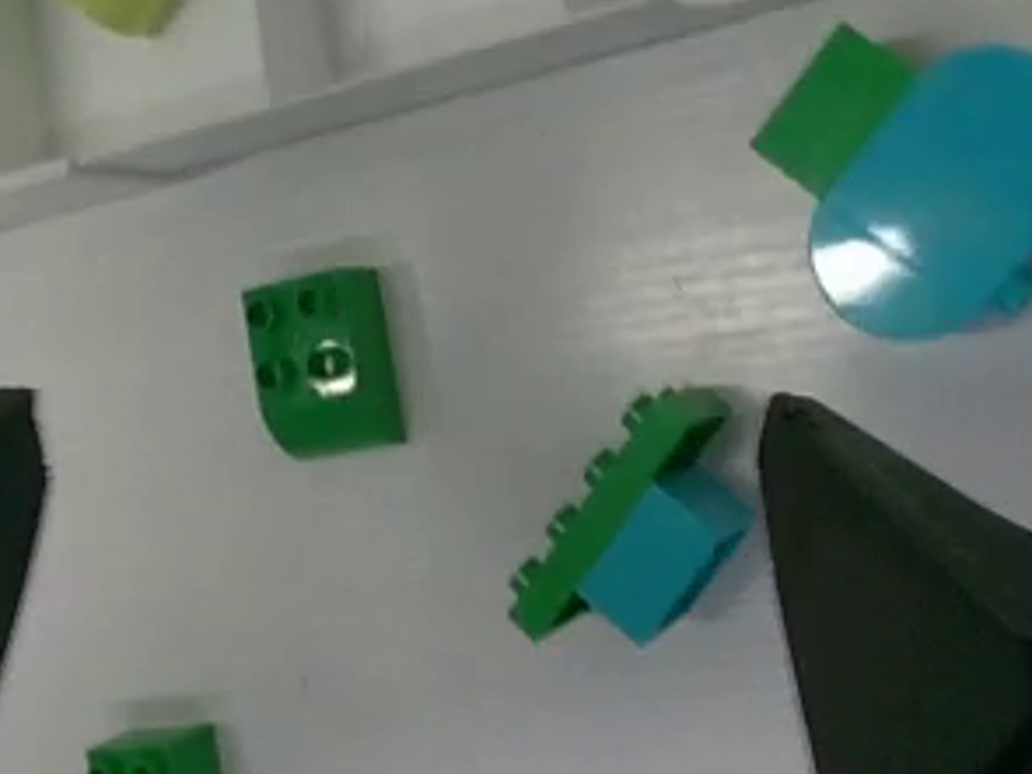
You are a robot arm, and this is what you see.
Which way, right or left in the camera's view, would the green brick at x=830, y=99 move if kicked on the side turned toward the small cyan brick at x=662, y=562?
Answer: right
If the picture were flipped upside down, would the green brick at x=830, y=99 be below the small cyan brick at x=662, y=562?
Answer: yes
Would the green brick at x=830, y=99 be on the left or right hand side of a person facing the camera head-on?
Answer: left
